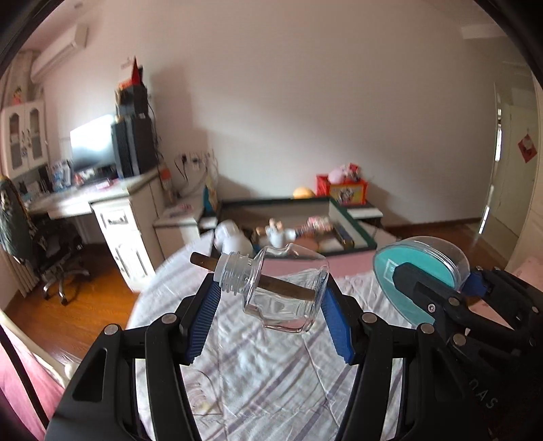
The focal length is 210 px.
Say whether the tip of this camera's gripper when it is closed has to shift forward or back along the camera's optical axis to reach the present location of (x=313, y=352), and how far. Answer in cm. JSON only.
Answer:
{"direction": "forward", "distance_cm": 8.0}

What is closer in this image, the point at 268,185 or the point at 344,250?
the point at 344,250

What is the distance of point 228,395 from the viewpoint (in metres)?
0.16

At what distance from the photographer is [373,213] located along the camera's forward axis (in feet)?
4.04

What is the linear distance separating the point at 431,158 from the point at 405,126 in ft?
1.48

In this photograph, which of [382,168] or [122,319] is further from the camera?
[382,168]

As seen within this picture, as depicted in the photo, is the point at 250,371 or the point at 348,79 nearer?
the point at 250,371

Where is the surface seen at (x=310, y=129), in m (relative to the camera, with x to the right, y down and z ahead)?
(0.298, -0.640, 1.305)

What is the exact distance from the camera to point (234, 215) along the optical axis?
1.638 ft

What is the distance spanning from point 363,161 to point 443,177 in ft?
3.44

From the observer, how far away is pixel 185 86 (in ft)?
3.61

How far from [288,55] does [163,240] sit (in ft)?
4.81

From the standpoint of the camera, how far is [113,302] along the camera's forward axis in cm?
106.0

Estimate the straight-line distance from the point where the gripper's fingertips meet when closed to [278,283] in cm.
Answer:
3.4

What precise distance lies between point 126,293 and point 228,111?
55.50 inches

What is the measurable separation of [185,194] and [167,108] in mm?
639

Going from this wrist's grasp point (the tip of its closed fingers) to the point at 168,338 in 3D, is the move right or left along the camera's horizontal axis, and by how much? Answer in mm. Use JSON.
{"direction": "left", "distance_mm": 35}

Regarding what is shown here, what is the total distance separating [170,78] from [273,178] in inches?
40.94

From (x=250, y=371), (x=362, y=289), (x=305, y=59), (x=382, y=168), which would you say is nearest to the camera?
(x=250, y=371)

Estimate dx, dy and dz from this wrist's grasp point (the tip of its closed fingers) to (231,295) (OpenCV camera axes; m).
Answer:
(-0.054, 0.075, 0.172)

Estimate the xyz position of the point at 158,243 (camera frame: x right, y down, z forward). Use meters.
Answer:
(-0.676, 0.123, 1.184)

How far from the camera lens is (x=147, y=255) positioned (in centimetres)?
104.5

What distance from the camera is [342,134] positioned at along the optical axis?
132.8cm

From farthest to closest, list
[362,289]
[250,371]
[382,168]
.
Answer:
1. [382,168]
2. [362,289]
3. [250,371]

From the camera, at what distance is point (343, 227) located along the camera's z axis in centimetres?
44.1

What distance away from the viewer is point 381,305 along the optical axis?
0.26 meters

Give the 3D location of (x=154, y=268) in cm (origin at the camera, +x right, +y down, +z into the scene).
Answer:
(-67.6, 27.0, 111.3)
